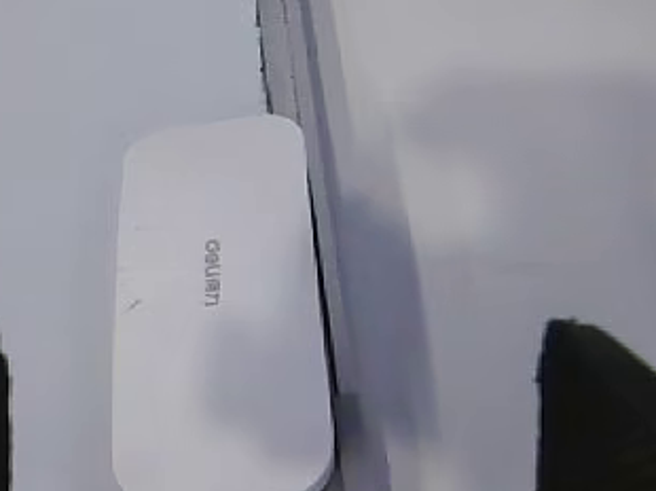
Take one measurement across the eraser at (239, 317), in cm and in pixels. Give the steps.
Physical size ≈ 6.1 cm
Edges: (115, 317), (322, 317)
Apparent size = 322 - 115 = 207 px
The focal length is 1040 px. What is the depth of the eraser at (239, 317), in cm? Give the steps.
Distance from the camera = focal length * physical size / apparent size = 1040 * 6.1 / 207 = 30.6 cm
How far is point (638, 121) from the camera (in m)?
0.379
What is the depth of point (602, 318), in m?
0.336
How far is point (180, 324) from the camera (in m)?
0.301
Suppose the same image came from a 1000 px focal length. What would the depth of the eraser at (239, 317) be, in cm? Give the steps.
Distance from the camera = focal length * physical size / apparent size = 1000 * 6.1 / 207 = 29.5 cm
